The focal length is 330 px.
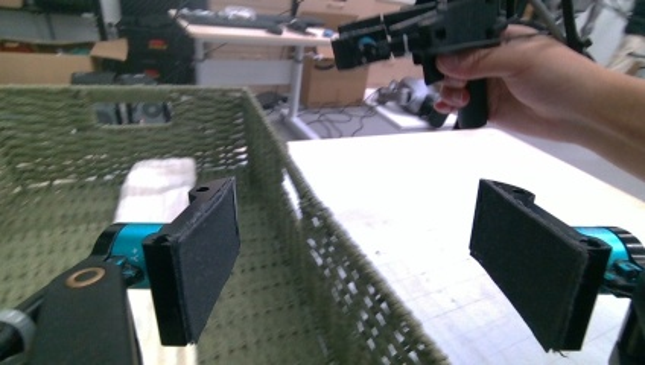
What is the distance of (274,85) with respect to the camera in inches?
100.85

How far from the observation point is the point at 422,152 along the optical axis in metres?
0.612

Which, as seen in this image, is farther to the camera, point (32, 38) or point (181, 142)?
point (32, 38)

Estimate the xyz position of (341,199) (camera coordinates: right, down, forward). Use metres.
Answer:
(0.025, 0.023, 0.448)

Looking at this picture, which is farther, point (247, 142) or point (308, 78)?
point (308, 78)

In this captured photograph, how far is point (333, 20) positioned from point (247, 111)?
2.526 m

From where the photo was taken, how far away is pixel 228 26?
1532 millimetres

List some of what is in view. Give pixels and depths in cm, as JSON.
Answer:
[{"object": "towel", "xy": [155, 178], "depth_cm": 37.8}]

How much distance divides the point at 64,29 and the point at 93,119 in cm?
301.6

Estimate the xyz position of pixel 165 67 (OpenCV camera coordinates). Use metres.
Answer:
(-1.234, -0.900, 2.568)

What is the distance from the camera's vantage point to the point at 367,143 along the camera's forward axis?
61.5cm

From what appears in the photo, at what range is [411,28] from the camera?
0.221m

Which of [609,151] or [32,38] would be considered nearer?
[609,151]

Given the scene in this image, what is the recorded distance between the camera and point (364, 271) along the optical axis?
188 millimetres

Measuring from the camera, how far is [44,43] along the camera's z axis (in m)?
2.164

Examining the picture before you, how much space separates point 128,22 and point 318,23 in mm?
1535

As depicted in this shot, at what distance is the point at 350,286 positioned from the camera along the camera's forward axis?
8.12 inches

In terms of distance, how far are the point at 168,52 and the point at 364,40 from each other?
8.838 feet
